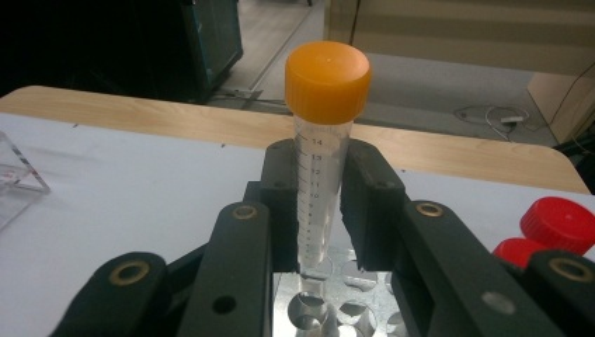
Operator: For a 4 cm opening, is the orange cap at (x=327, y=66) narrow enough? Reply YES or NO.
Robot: YES.
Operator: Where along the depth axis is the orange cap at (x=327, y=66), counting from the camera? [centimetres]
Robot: Around 6.4 cm.
